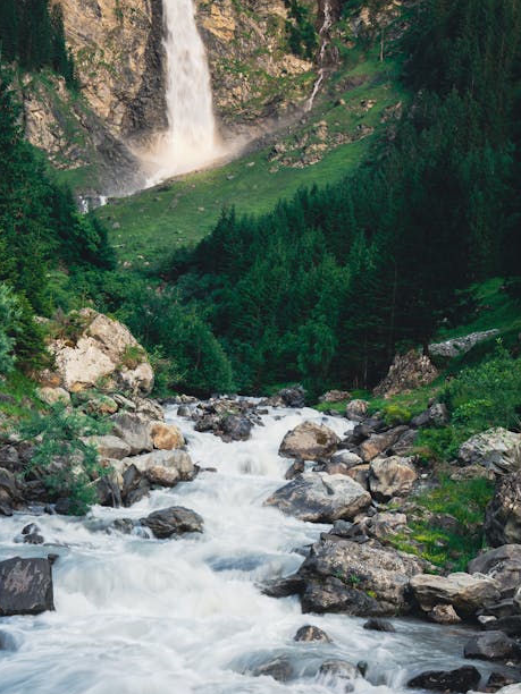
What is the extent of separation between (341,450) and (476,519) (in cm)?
1211

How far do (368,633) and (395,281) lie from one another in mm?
40311

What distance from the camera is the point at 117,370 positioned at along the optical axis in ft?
125

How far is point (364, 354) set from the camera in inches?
2140

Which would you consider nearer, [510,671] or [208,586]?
[510,671]

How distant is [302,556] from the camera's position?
1891 centimetres

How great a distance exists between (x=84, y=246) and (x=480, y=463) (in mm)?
37782

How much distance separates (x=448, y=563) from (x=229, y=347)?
63.0 meters

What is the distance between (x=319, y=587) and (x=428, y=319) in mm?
36784

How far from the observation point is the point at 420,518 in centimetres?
2018

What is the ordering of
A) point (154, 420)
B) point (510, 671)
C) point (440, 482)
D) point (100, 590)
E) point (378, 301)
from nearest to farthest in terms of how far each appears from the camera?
point (510, 671), point (100, 590), point (440, 482), point (154, 420), point (378, 301)

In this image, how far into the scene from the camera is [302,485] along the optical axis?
25.0 meters

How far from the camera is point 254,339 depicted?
77766 millimetres

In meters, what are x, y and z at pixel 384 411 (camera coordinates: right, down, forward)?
(6.79, 3.57, 33.94)

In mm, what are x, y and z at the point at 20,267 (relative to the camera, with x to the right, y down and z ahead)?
(-14132, -4635, 37170)

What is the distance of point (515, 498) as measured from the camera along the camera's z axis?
17290mm

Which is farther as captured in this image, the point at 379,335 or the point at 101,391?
the point at 379,335

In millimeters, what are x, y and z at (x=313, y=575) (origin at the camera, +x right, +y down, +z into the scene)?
(1472, 6308, 16611)

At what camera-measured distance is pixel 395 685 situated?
1139 cm

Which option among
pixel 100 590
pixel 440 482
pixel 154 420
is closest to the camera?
pixel 100 590

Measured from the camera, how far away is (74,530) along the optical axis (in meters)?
20.5

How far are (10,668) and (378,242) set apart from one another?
6707 centimetres
